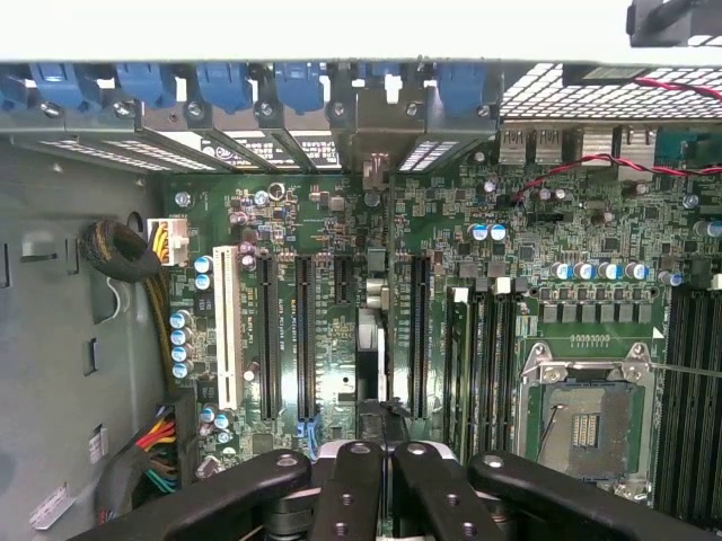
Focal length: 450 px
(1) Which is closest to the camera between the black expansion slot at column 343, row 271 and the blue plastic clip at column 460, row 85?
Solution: blue plastic clip
